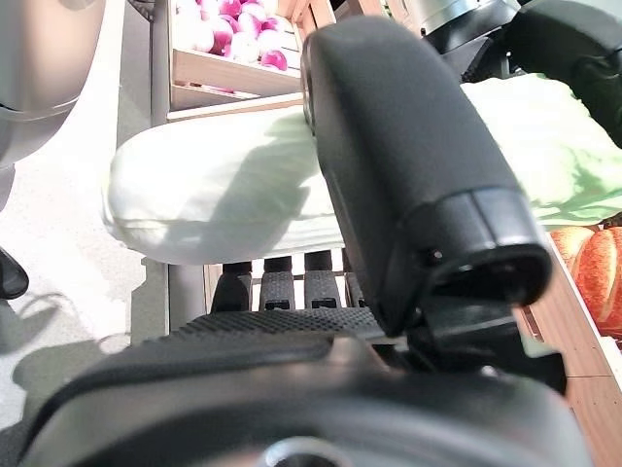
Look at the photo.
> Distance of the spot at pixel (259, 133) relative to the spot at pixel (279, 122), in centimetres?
My estimate is 0.9 centimetres.
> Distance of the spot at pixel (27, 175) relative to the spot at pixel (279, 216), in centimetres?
My estimate is 80.3 centimetres.
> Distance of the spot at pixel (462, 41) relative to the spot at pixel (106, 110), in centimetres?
My estimate is 93.6 centimetres.
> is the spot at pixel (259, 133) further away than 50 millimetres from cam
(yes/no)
yes
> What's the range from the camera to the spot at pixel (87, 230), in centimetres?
The spot at pixel (87, 230) sits about 68.5 centimetres away.
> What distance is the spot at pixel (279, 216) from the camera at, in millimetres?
About 116 millimetres.
